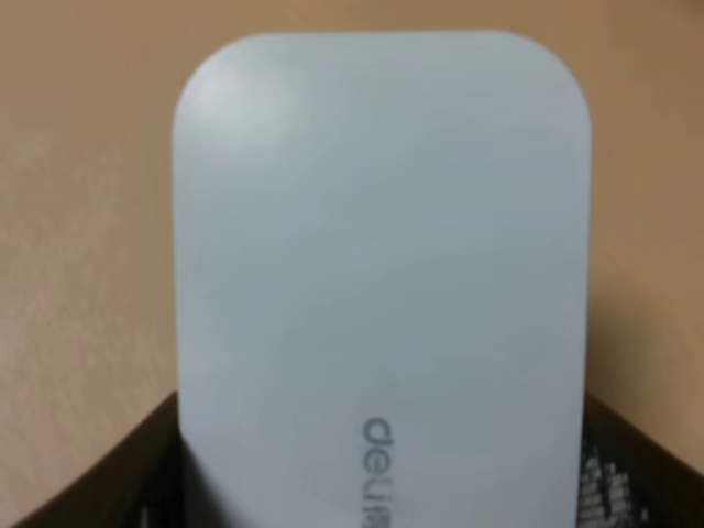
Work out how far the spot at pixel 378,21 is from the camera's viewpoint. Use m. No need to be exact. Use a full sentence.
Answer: The spot at pixel 378,21 appears at a camera distance of 0.23 m.
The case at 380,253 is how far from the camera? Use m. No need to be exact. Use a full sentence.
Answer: The estimated depth of the case at 380,253 from the camera is 0.10 m.
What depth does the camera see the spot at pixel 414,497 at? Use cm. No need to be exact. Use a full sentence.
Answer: The spot at pixel 414,497 sits 11 cm from the camera.
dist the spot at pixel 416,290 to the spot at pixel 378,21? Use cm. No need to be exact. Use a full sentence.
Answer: The real-world distance between the spot at pixel 416,290 and the spot at pixel 378,21 is approximately 15 cm.
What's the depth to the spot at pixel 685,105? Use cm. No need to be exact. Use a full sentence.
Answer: The spot at pixel 685,105 is at a depth of 20 cm.
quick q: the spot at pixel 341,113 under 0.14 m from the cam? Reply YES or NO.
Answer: YES.
